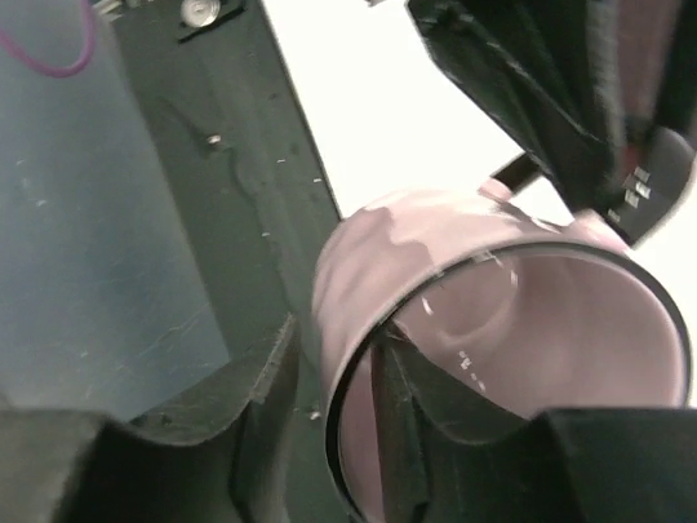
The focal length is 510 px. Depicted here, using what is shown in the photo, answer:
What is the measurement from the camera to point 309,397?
41.6 cm

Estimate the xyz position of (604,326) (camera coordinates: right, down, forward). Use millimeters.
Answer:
(69, 17, 137)

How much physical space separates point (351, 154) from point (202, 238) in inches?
5.78

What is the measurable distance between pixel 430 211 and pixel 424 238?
14mm

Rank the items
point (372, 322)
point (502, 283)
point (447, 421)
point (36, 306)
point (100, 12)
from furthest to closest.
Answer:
1. point (36, 306)
2. point (100, 12)
3. point (502, 283)
4. point (372, 322)
5. point (447, 421)

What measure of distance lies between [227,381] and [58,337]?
470 millimetres

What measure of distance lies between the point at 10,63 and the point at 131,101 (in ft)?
0.463

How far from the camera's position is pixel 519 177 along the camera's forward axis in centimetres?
15.2

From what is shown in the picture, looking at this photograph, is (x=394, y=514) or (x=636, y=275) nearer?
(x=394, y=514)

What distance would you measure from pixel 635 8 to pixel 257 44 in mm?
365

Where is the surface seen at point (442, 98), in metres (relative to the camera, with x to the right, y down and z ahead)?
(0.069, -0.120, 0.375)

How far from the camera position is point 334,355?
4.74 inches

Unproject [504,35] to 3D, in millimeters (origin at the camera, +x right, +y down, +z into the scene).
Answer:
(36, -53, 118)

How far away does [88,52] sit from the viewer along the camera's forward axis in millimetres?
447

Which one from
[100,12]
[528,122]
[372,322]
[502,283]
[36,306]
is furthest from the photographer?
[36,306]

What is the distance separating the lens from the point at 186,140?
0.429 m

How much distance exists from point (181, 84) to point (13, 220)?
22.2cm

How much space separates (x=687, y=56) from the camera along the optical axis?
109mm

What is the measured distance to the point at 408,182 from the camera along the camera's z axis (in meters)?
0.387

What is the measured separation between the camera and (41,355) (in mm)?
489

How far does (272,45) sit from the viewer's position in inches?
15.93

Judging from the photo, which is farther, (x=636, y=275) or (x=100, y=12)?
(x=100, y=12)

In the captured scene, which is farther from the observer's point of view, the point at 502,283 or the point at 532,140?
the point at 502,283
